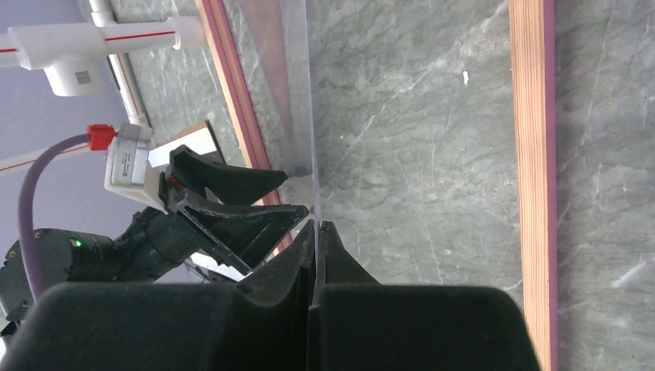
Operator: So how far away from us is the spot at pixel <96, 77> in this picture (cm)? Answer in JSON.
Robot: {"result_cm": 31.9}
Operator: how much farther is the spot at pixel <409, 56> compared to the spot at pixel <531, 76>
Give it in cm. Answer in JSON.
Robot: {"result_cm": 6.3}
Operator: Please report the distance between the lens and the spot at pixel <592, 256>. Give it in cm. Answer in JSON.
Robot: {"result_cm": 20.3}
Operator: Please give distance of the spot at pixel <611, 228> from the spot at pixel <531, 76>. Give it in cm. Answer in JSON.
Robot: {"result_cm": 10.1}
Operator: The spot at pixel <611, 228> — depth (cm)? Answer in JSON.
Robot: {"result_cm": 19.1}
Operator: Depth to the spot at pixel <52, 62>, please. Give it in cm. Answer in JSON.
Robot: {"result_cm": 29.0}
